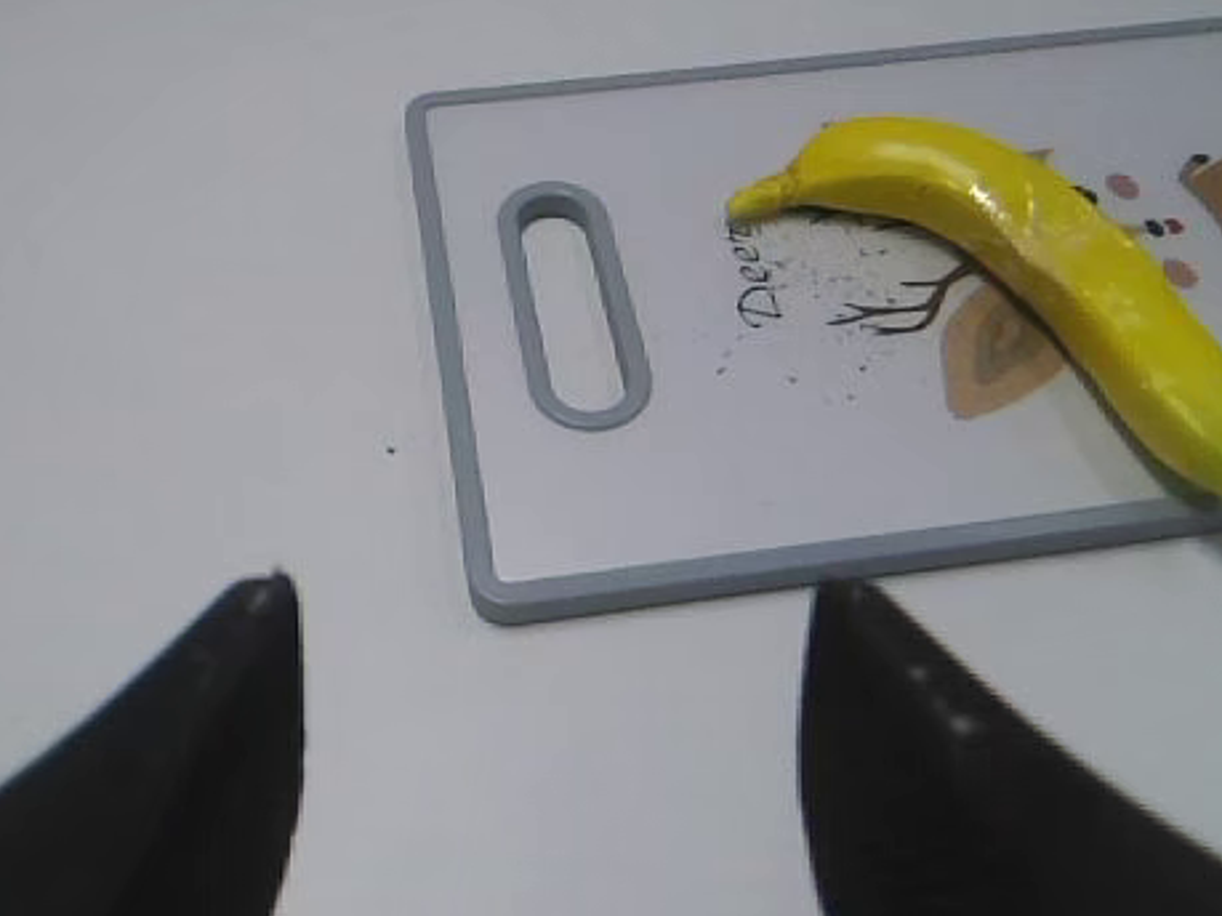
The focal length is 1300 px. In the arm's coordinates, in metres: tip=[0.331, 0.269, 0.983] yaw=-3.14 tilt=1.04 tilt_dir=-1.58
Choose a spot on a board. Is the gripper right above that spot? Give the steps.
Board: pixel (837, 406)
Going straight down, the gripper lands: below the image
Error right in the image ≈ 0.097 m
Error up in the image ≈ 0.190 m
Image right, in the arm's axes = (cos(yaw), sin(yaw)) = (cos(-3.14), sin(-3.14)) = (-1.000, -0.002)
Image up, in the arm's axes = (-sin(yaw), cos(yaw)) = (0.002, -1.000)
Move = error right * image right + error up * image up = 0.097 * (-1.000, -0.002) + 0.190 * (0.002, -1.000) = (-0.097, -0.190) m
Target = tip + move = (0.331, 0.269) + (-0.097, -0.190) = (0.234, 0.079) m
Distance to move = sqrt((-0.097)^2 + (-0.190)^2) = 0.213 m
Lined up (within 0.02 m)? 0.213 >= 0.02, so no
